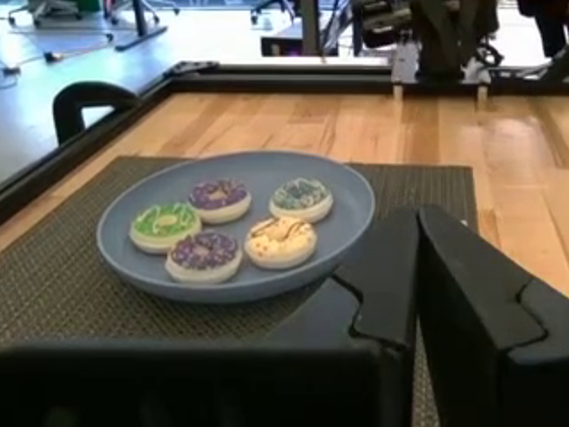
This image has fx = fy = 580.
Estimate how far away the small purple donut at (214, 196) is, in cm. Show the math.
True size ~ 4.4 cm
Edges: (191, 194), (246, 194)
Size in the image = 246 - 191 = 55 px
Distance = focal length * true size / size in the image = 580 * 4.4 / 55 = 46.4 cm
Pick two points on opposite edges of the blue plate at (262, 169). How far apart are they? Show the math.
True size ~ 19.1 cm
Edges: (101, 250), (374, 204)
Size in the image = sqrt((374 - 101)**2 + (250 - 204)**2) = 277 px
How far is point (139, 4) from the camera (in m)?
4.036
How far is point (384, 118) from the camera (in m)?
0.678
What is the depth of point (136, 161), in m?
0.574
